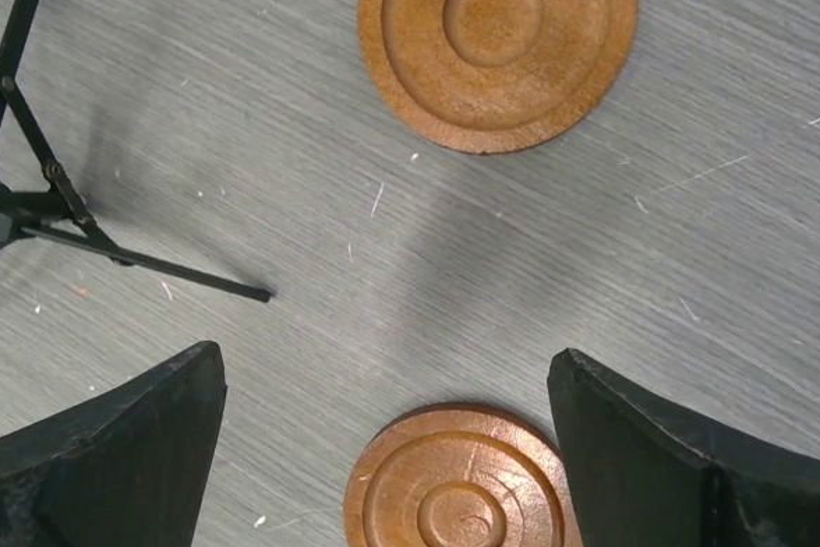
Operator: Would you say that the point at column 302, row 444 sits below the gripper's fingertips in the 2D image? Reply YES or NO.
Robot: YES
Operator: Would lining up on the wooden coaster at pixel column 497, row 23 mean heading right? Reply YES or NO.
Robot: YES
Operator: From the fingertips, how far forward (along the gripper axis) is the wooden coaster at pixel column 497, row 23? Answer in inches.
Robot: About 6.1 inches
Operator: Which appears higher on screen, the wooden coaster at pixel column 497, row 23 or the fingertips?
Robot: The wooden coaster at pixel column 497, row 23
